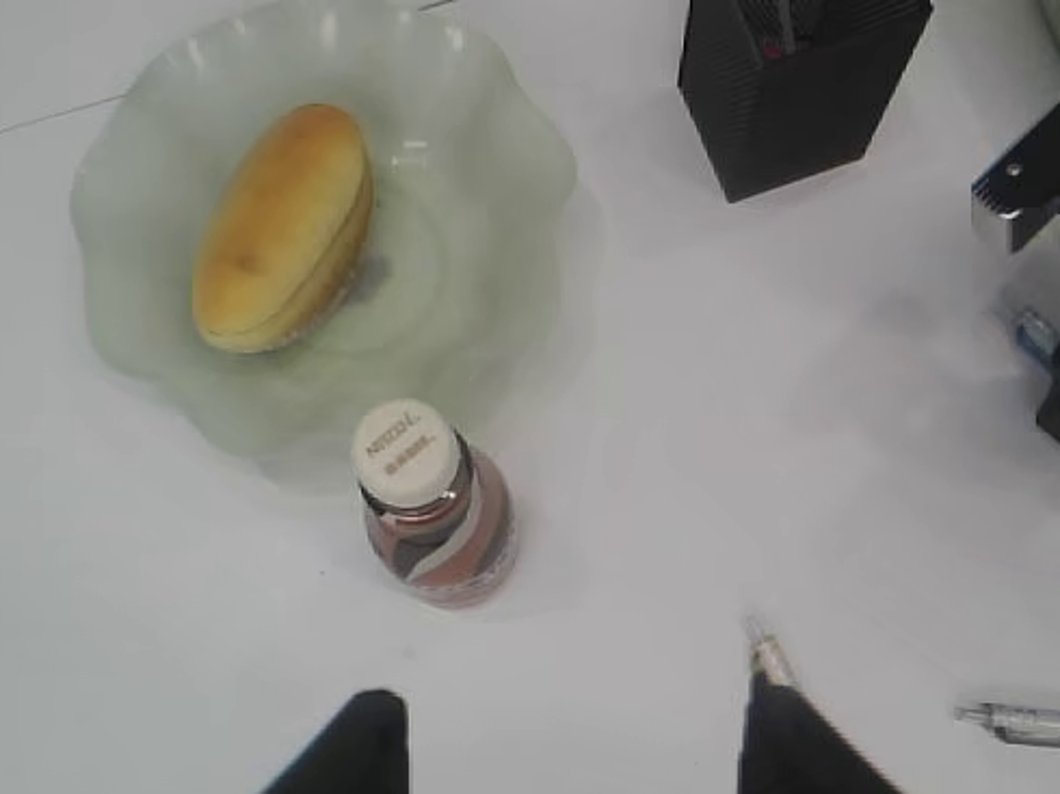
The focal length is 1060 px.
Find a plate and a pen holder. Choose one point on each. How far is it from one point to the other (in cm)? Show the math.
Plate: at (453, 290), depth ≈ 50.8 cm
Pen holder: at (788, 102), depth ≈ 45.0 cm
Gap in the image plane ≈ 16.2 cm
Depth gap = 50.8 - 45.0 = 5.8 cm
Total distance = sqrt(gap in the image plane^2 + depth gap^2) = sqrt(16.2^2 + 5.8^2) = 17.2 cm
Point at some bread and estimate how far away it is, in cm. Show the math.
Location: (288, 228)
Opposite edges: (230, 348), (348, 112)
Size in the image = sqrt((348 - 230)^2 + (348 - 112)^2) = 264 px
Physical size ≈ 11.7 cm
Distance from the camera = focal length * physical size / size in the image = 1060 * 11.7 / 264 = 47.0 cm
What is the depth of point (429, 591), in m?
0.424
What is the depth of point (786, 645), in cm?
46.8
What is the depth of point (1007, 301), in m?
0.506
